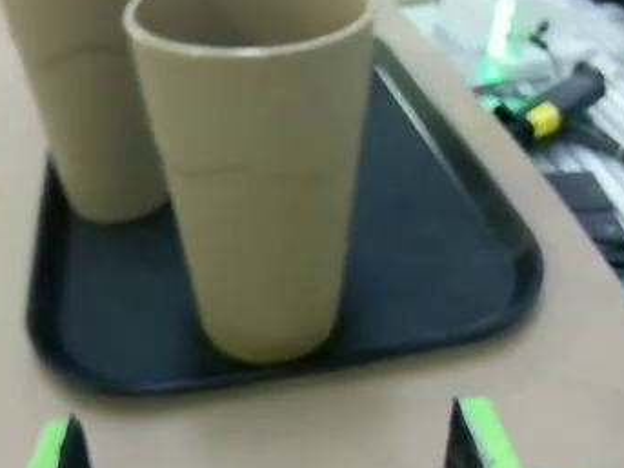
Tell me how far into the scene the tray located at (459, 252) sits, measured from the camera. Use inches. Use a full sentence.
From the viewpoint of this photo, the tray located at (459, 252) is 14.1 in away.
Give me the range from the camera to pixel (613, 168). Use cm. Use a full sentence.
In camera coordinates, pixel (613, 168) has a depth of 66.9 cm.
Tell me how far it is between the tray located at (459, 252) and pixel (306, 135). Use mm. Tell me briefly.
Straight-line distance, the tray located at (459, 252) to pixel (306, 135): 168 mm.
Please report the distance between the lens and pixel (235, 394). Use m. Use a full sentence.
In camera coordinates, pixel (235, 394) has a depth of 0.290 m.
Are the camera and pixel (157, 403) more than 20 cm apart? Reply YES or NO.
YES
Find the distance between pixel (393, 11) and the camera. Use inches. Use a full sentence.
From the lens, pixel (393, 11) is about 23.7 in away.
